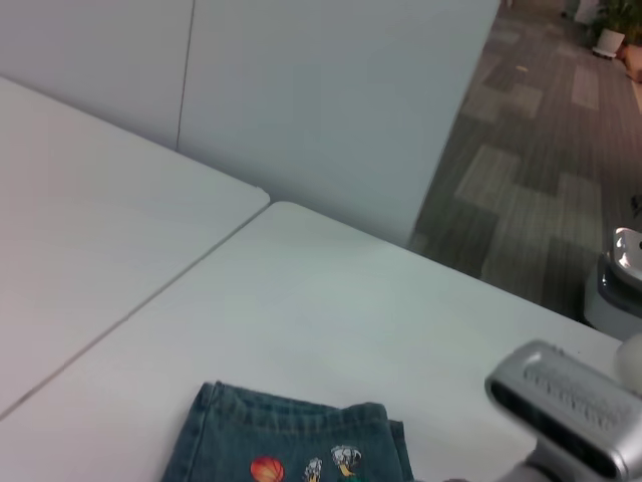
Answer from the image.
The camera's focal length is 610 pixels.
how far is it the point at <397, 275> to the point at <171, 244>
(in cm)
approx 28.7 centimetres
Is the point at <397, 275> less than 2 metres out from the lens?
Yes
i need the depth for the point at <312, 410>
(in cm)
The camera is 55.8 centimetres from the point at <312, 410>.
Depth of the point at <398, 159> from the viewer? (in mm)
The camera is 838 millimetres from the point at <398, 159>.
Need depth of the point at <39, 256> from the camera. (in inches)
Maybe 25.9 inches.
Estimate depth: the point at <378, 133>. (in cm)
Roughly 83.2 centimetres from the viewpoint.
